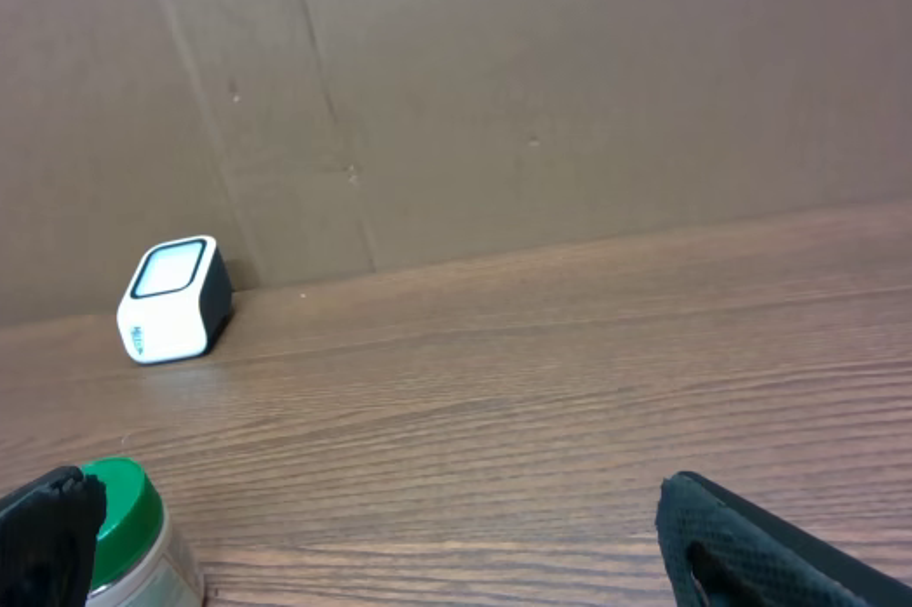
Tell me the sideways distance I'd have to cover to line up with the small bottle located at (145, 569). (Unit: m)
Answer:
0.112 m to the left
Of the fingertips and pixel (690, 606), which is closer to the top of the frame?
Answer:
the fingertips
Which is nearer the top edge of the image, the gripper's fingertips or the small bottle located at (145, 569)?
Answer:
the gripper's fingertips
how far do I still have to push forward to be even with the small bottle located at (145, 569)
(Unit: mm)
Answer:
107 mm
